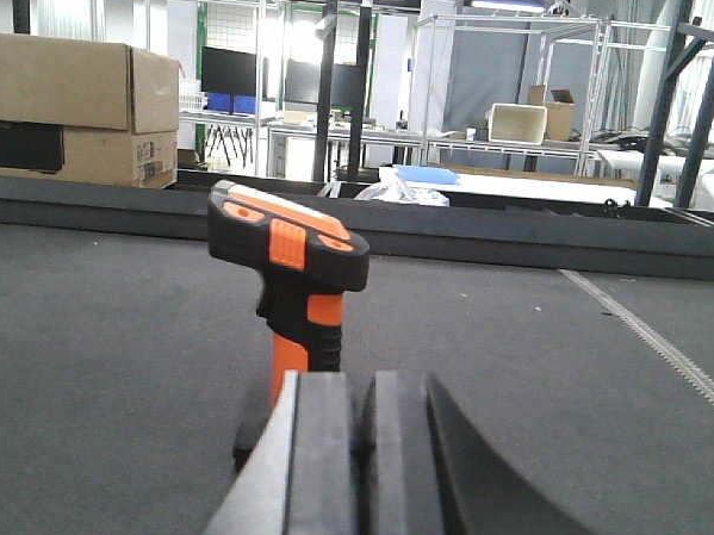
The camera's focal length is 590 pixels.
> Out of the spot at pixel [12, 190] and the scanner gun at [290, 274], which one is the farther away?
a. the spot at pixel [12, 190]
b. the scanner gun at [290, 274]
a.
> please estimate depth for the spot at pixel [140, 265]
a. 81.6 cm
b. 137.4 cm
a.
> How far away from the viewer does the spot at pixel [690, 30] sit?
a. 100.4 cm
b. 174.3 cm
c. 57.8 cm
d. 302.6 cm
b.
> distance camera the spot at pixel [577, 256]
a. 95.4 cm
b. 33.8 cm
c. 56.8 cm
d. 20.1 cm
a.
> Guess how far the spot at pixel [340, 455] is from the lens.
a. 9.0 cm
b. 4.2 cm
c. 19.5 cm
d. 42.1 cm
a.
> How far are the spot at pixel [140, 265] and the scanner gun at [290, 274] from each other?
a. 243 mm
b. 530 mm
b.
